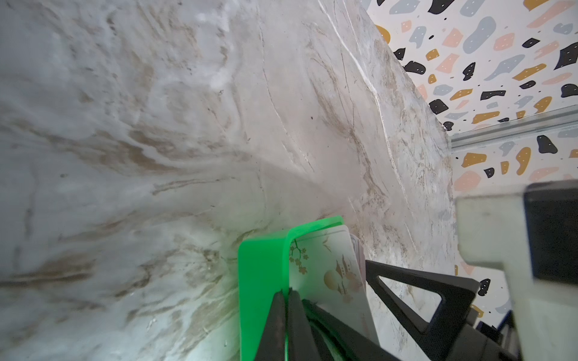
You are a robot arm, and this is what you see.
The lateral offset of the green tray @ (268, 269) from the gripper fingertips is 0.8 centimetres to the left.
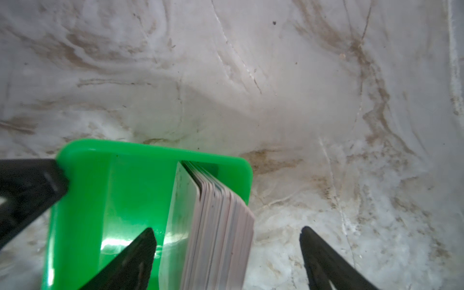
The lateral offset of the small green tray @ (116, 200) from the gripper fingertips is 8.4 centimetres to the left.
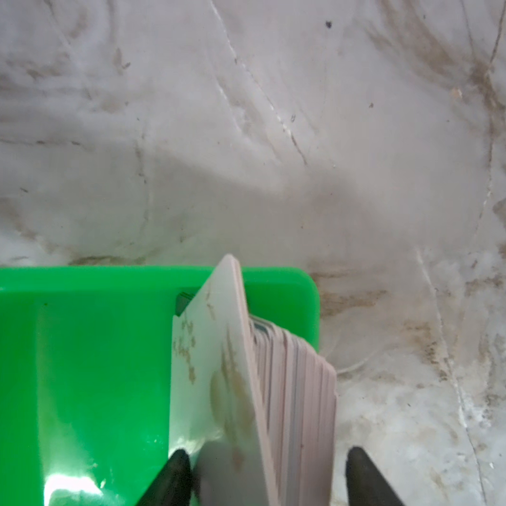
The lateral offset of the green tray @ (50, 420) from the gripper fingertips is 8.6 centimetres to the left.
